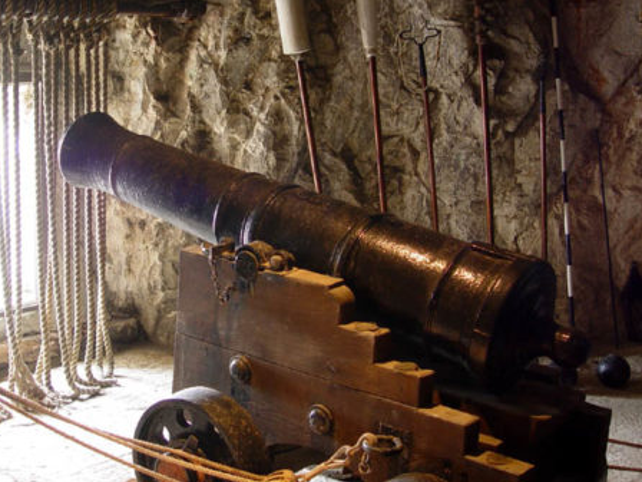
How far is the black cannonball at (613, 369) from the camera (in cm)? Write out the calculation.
Opposite edges: (614, 354), (614, 389)
Real size ≈ 16.1 cm
Apparent size = 389 − 354 = 35 px
Focal length ≈ 1010 px
Distance from the camera = focal length × real size ÷ apparent size = 1010 × 16.1 ÷ 35 = 464.6 cm
